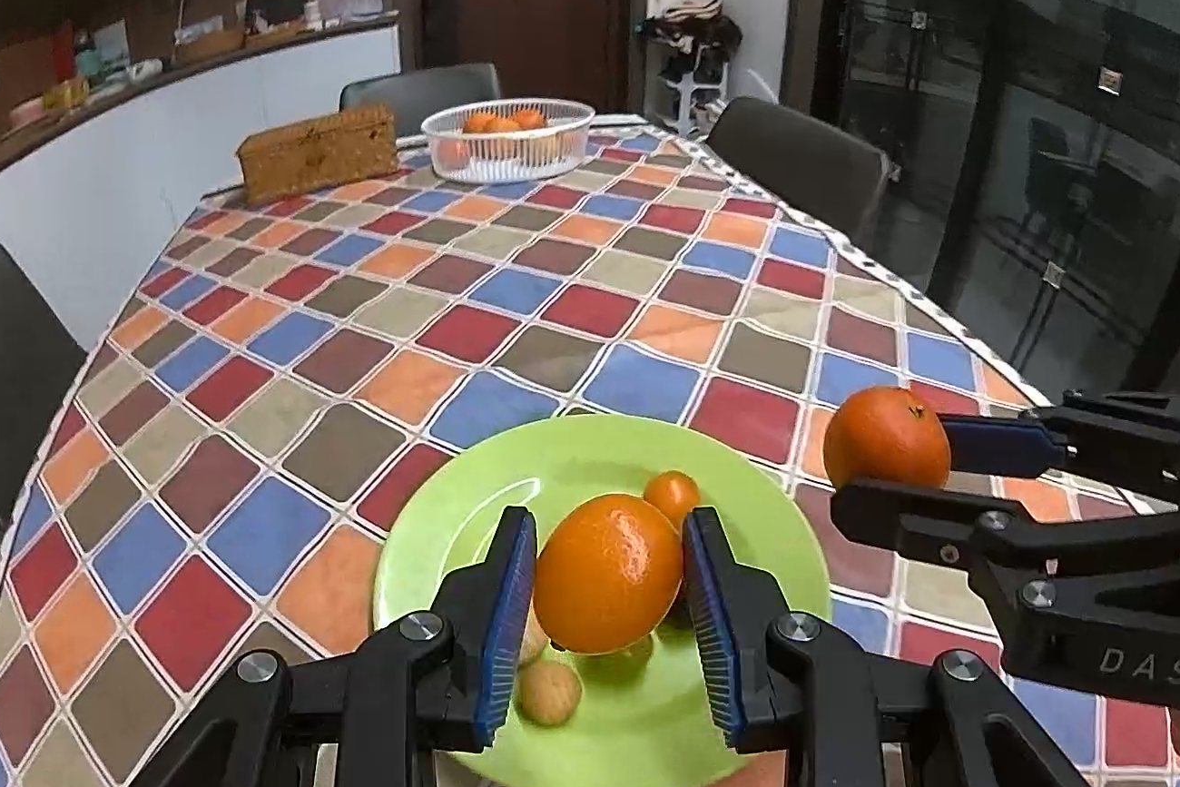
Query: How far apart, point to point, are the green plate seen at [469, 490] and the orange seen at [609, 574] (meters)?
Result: 0.195
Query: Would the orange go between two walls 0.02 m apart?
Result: no
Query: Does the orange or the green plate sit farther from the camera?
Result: green plate
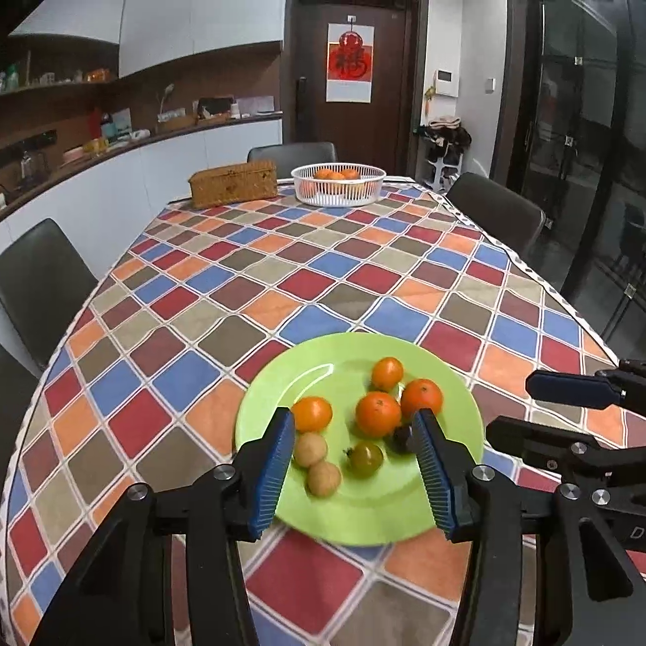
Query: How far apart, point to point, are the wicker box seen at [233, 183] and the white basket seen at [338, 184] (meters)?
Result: 0.307
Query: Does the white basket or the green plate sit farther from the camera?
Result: white basket
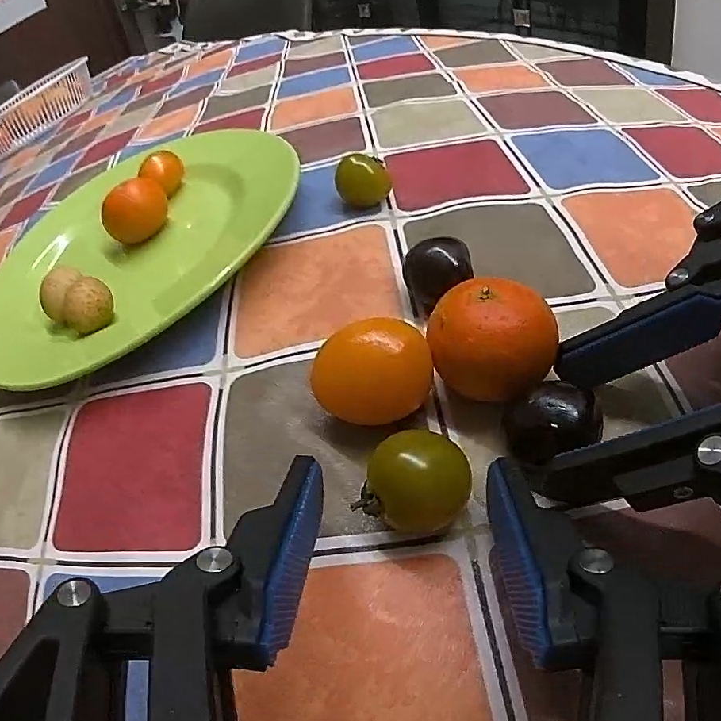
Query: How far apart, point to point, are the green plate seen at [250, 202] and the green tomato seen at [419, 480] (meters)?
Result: 0.181
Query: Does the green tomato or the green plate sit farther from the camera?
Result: green plate
